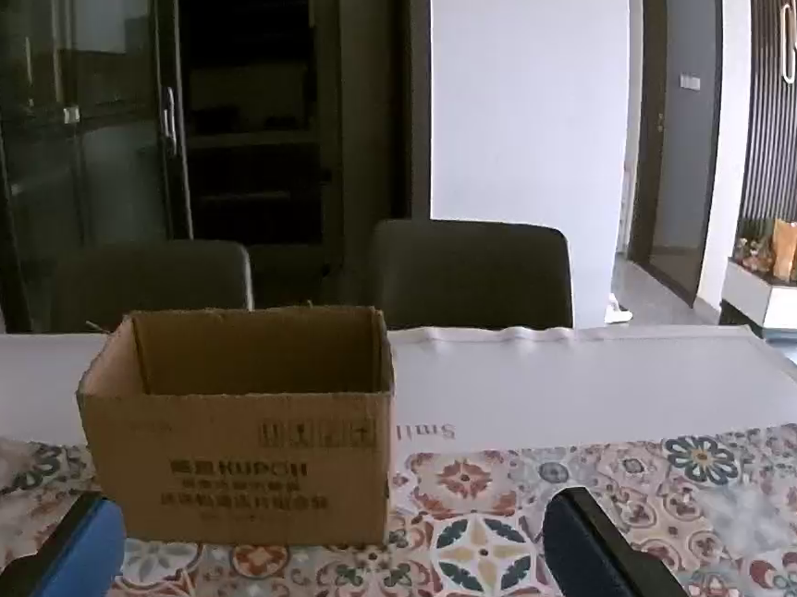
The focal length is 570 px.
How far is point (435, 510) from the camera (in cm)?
47.9
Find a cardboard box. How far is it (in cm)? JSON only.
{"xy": [227, 426], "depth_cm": 38.7}
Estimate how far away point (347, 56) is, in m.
1.59
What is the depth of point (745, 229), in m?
2.24
